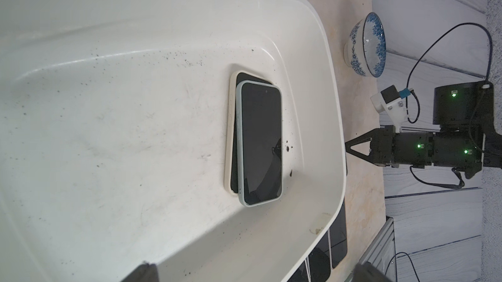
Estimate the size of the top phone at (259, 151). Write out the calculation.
Actual size ≈ 15.0 cm
Edges: (258, 82), (261, 203)
Size in the image = √((261 − 258)² + (203 − 82)²) = 121 px
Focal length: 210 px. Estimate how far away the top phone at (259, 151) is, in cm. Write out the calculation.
Depth = focal length × actual size / size in the image = 210 × 15.0 / 121 = 26.0 cm
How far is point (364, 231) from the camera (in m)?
0.579
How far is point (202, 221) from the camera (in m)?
0.253
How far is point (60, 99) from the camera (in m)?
0.164
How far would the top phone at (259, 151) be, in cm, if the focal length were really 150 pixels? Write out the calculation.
Depth = focal length × actual size / size in the image = 150 × 15.0 / 121 = 18.6 cm
